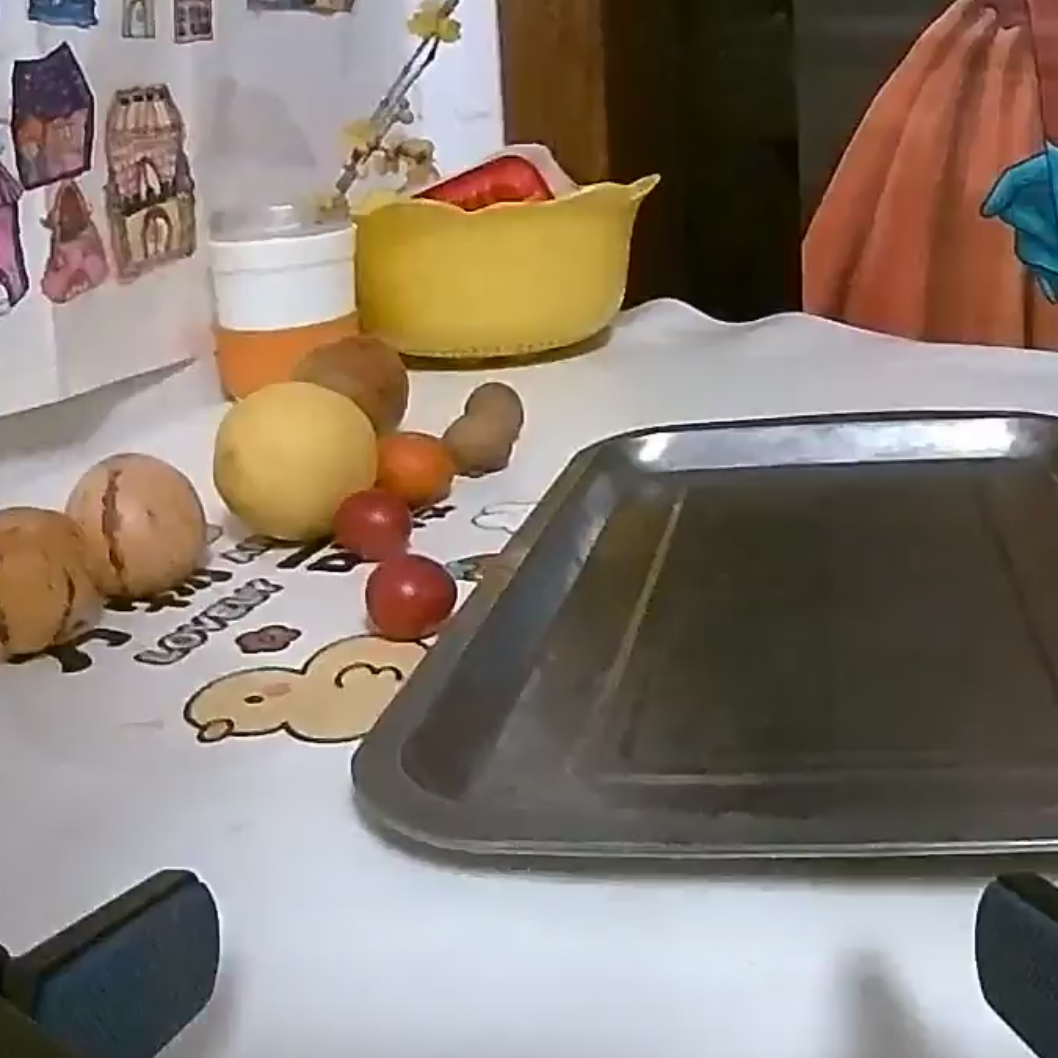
[request] I need the width of the large yellow fruit at (290, 449).
[reply] 5.6 centimetres
[request] Of the large yellow fruit at (290, 449) and the metal tray at (865, 640), which sits deeper in the scene?
[reply] The large yellow fruit sits farther back.
[request] Depth estimate for the brownish round fruit at (143, 519), please.
[reply] The camera is 35.3 centimetres from the brownish round fruit at (143, 519).
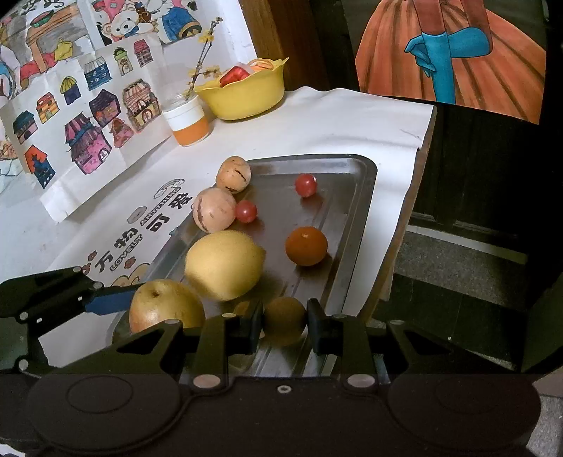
[request] I need the width of the brown fruit at (305, 243).
[reply] 3.4 centimetres
[request] Of the brown fruit at (305, 243) and the yellow plastic bowl at (249, 97), which sits deeper in the scene?
[reply] The yellow plastic bowl sits farther back.
[request] Depth estimate for the round yellow fruit at (223, 262), please.
[reply] The camera is 18.5 centimetres from the round yellow fruit at (223, 262).
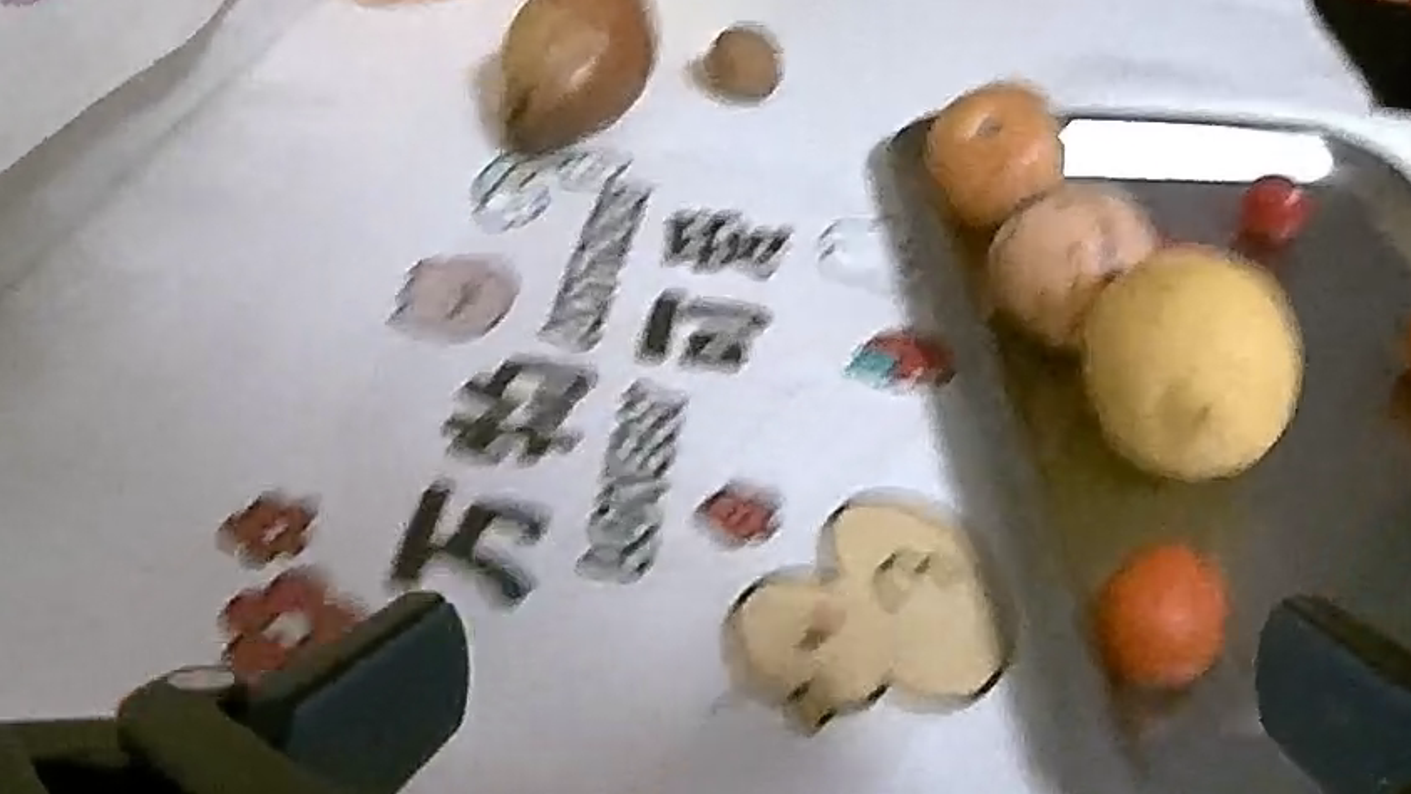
[request] I need the width of the big yellow fruit at (1189, 340).
[reply] 5.5 centimetres
[request] Of the big yellow fruit at (1189, 340) and the brown oval fruit at (576, 61), which sits deeper in the scene?
[reply] The brown oval fruit sits farther back.
